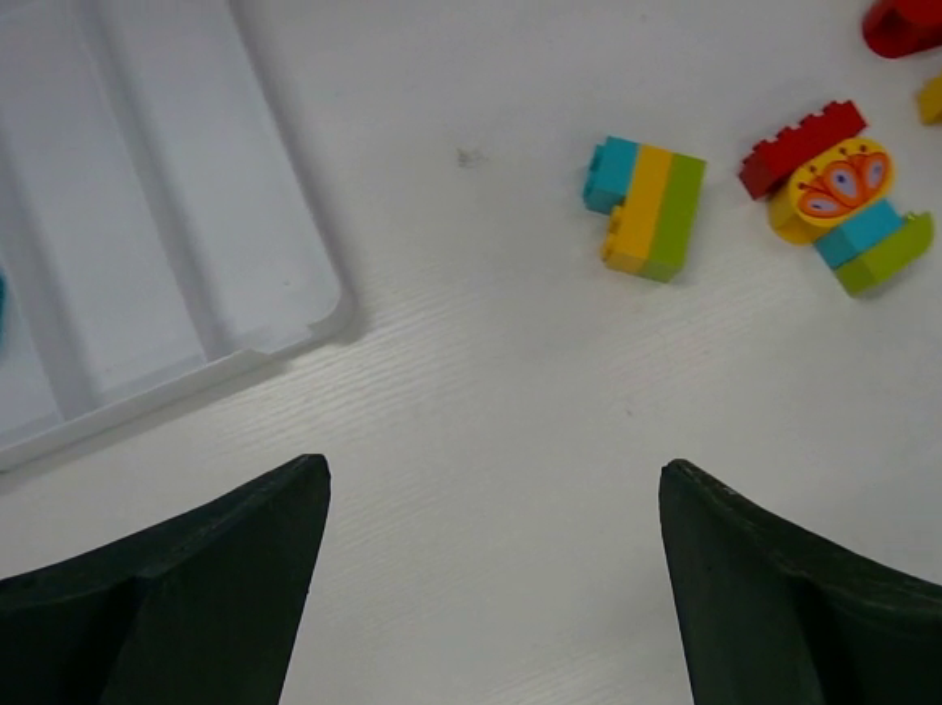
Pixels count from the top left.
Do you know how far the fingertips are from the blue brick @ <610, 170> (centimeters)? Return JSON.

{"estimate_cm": 24.8}

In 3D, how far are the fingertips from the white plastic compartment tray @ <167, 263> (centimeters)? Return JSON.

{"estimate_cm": 30.5}

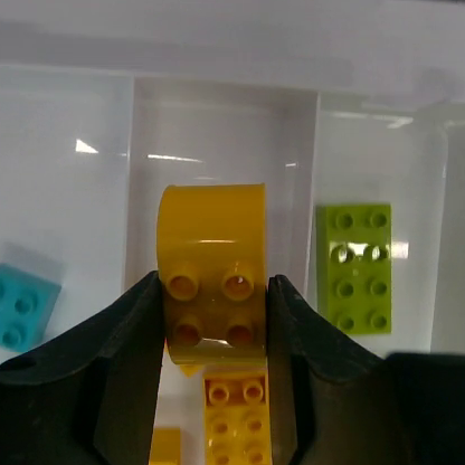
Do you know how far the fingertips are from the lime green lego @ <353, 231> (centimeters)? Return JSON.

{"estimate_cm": 8.4}

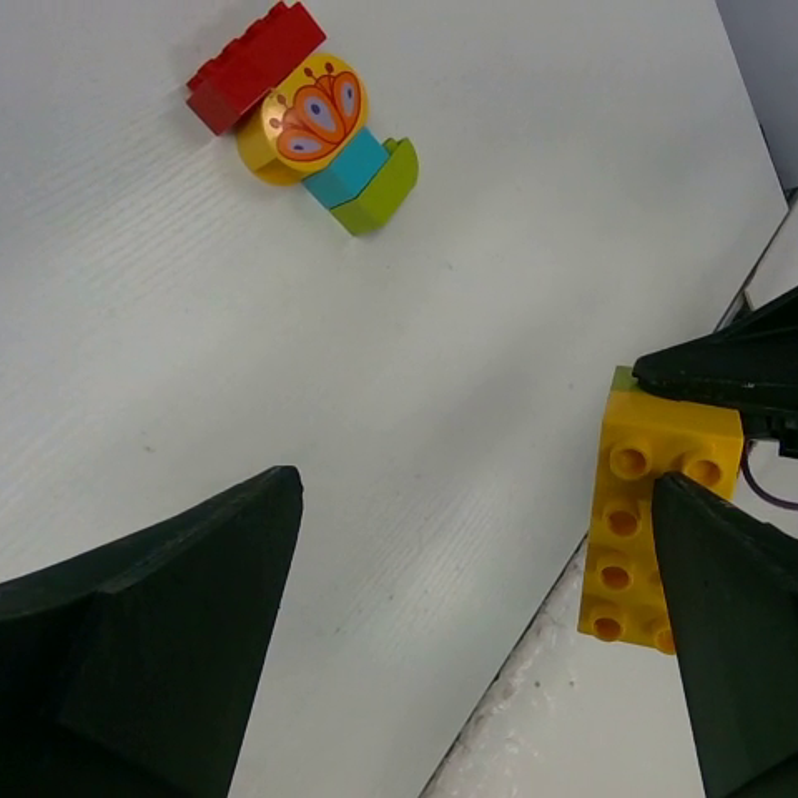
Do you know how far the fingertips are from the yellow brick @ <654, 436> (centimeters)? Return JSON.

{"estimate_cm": 4.2}

